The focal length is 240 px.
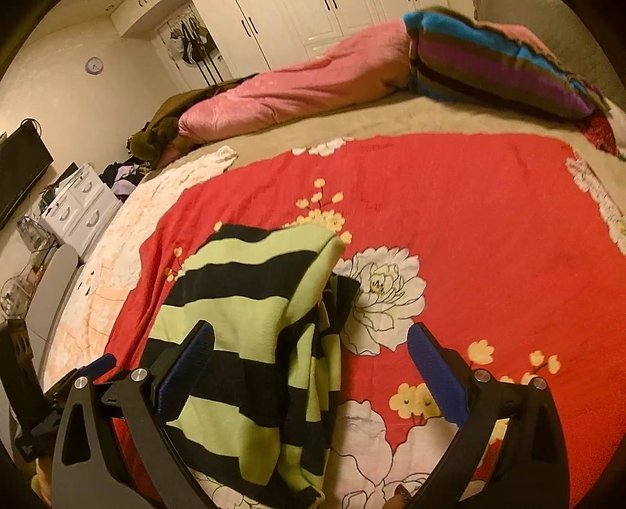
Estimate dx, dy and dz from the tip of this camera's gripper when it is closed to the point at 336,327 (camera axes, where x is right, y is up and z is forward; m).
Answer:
(0.019, -0.017, 0.051)

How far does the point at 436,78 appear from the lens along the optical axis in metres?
0.41

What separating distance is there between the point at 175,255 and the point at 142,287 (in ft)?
0.28

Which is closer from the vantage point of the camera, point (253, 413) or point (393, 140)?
point (253, 413)

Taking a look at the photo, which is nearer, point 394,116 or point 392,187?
point 392,187

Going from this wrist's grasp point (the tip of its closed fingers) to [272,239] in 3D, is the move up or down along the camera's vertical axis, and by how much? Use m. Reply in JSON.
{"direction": "up", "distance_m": 0.052}

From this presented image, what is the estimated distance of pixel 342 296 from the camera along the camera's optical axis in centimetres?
21.2

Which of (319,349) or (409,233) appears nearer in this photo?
(319,349)

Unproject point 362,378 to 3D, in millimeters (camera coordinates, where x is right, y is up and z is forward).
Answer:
(41, -96, 170)

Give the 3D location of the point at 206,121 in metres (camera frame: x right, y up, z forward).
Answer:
(-0.386, 0.501, 0.725)

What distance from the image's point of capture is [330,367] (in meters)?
0.15

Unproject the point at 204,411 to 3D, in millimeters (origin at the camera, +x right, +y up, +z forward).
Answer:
(-77, -111, 135)

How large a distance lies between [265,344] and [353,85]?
25.44 inches

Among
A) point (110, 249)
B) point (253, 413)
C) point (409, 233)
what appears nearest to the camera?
point (253, 413)

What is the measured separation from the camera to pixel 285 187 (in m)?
0.36

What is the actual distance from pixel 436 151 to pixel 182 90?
3553 millimetres

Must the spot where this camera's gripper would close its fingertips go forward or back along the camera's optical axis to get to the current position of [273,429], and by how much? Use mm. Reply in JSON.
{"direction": "back", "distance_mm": 19}

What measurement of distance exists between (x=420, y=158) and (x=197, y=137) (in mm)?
861

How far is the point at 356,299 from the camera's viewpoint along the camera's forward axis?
21.9cm

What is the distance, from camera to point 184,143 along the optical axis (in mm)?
843

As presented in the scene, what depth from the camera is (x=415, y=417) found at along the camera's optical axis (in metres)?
0.14

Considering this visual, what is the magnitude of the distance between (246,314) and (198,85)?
3.52m

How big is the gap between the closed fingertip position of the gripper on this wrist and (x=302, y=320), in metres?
0.02

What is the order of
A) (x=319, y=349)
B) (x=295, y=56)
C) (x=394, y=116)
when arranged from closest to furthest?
(x=319, y=349), (x=394, y=116), (x=295, y=56)

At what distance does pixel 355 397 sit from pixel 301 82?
2.373 ft

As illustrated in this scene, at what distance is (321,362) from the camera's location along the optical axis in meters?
0.15

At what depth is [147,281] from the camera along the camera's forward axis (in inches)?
13.25
